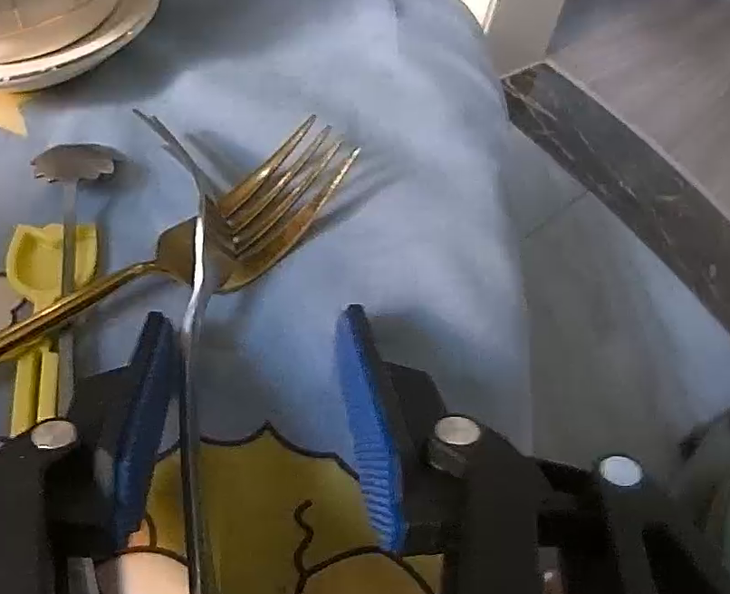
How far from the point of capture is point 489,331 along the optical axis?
146 millimetres

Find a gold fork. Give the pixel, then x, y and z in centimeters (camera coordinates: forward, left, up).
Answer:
(259, 209), at (14.9, 2.9, 2.4)

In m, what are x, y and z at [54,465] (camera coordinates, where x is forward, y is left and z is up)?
(0.072, 0.044, -0.027)

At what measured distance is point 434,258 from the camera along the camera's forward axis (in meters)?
0.15

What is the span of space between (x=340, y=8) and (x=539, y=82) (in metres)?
1.08

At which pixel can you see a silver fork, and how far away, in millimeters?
(206, 246), 138 millimeters

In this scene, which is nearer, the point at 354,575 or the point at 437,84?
the point at 354,575

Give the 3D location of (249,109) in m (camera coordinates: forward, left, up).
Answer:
(0.174, 0.038, 0.062)

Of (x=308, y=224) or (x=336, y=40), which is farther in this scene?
(x=336, y=40)

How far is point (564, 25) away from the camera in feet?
4.46

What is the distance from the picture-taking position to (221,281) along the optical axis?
0.14 meters

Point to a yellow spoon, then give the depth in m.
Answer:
[51, 282], 0.127 m

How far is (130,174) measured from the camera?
5.98 inches

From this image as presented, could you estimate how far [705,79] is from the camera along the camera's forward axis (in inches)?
55.25

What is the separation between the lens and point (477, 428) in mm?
88

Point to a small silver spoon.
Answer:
(78, 164)

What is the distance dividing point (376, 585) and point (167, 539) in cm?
4.4

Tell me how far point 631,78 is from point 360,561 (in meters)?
1.49

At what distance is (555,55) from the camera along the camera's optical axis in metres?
1.25

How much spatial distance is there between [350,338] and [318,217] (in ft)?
0.17

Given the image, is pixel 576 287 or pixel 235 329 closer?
pixel 235 329
